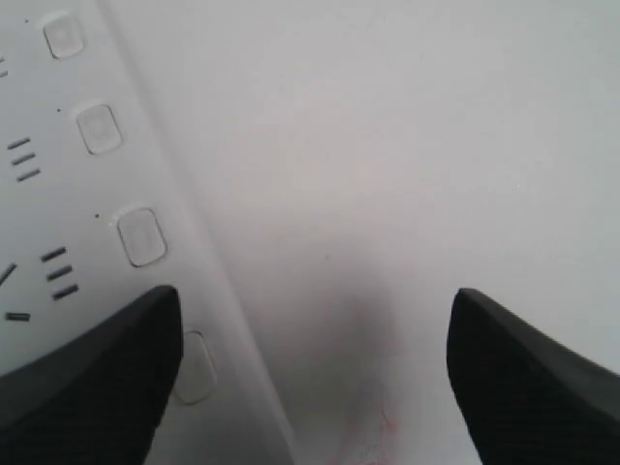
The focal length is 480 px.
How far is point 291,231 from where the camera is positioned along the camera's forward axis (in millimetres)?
171

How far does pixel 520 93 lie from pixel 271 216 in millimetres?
108

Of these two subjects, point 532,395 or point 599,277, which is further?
point 599,277

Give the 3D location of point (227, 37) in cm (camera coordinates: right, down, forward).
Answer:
(-3.4, -7.2, 19.9)

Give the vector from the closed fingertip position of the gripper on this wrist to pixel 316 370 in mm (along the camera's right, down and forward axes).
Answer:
(1, 18, 35)

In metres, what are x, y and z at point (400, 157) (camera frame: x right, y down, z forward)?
(0.034, -0.020, 0.180)

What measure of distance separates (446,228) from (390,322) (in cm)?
3.9

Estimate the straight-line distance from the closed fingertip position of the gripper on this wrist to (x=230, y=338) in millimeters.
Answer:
36

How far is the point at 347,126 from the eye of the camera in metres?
0.184

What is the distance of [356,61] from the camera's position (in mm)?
194

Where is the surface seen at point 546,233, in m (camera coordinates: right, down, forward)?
(0.083, 0.008, 0.169)

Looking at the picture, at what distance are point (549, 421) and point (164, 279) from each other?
108mm

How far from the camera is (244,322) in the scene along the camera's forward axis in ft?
0.523

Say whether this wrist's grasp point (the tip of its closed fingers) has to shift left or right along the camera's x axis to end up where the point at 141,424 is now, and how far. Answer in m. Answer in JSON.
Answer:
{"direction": "left", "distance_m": 0.036}

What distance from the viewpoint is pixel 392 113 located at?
186 mm

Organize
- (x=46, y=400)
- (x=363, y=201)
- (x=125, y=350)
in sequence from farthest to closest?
(x=363, y=201)
(x=125, y=350)
(x=46, y=400)

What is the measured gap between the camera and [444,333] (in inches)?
6.24

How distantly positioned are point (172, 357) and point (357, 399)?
0.066 meters

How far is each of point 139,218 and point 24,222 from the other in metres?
0.035

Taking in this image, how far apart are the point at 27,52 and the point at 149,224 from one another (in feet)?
0.263

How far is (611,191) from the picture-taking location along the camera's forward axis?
0.173 meters

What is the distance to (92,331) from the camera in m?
0.091

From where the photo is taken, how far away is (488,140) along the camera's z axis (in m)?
0.181

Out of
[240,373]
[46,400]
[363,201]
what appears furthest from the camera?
[363,201]

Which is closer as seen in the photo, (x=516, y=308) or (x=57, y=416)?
(x=57, y=416)

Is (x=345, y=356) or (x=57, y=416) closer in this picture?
(x=57, y=416)

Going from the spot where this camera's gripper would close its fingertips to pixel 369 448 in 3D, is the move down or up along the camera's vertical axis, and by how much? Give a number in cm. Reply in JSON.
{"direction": "down", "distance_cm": 3.9}
